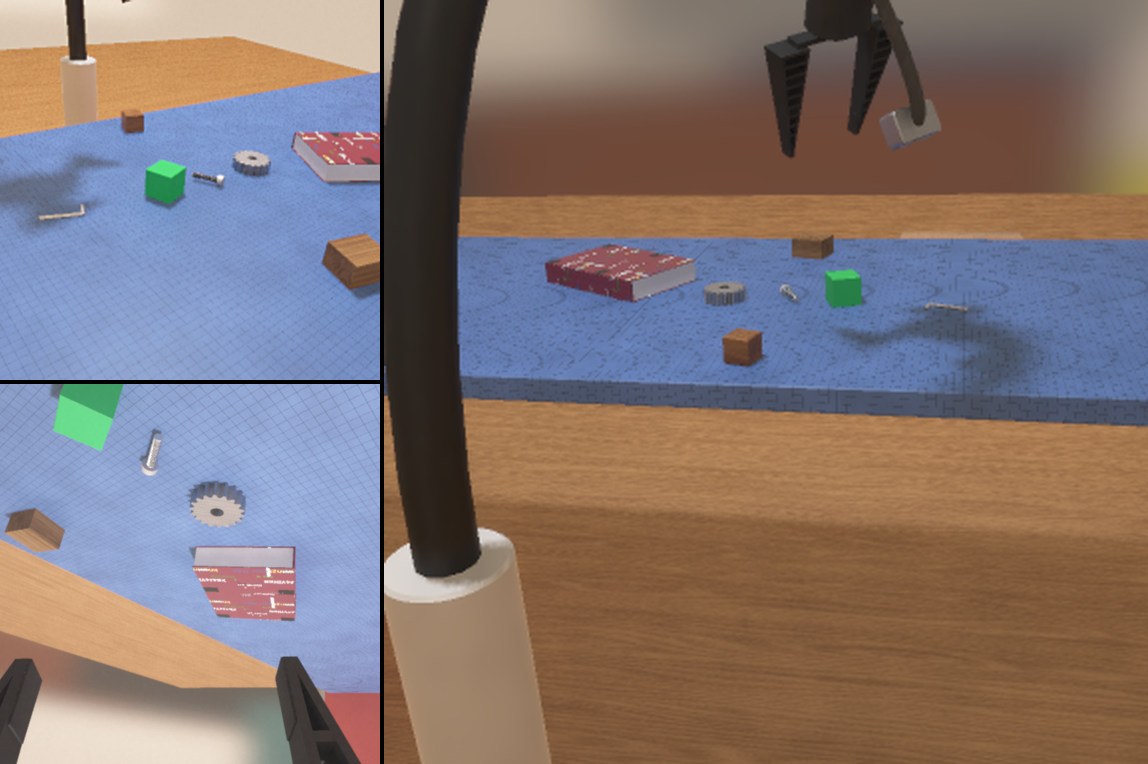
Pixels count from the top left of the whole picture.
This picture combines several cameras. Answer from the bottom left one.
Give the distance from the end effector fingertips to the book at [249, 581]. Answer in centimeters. Approx. 37.7 cm
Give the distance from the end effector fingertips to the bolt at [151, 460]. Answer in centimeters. Approx. 25.4 cm
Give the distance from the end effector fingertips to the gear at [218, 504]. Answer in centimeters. Approx. 27.2 cm
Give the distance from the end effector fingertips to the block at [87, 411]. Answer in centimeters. Approx. 21.1 cm
